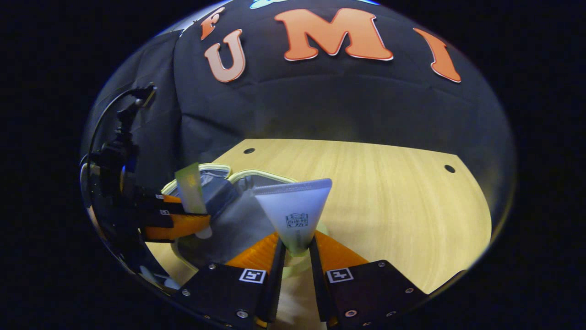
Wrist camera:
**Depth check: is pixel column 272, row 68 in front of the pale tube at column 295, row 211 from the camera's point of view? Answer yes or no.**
No

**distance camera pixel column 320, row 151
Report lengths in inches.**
21.2 in

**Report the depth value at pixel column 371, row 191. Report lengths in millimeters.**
336 mm

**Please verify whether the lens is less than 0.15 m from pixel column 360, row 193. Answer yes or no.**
No

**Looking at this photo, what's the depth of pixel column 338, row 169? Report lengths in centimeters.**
43.4 cm

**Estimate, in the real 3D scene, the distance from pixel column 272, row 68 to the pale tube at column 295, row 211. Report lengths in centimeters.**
55.8 cm

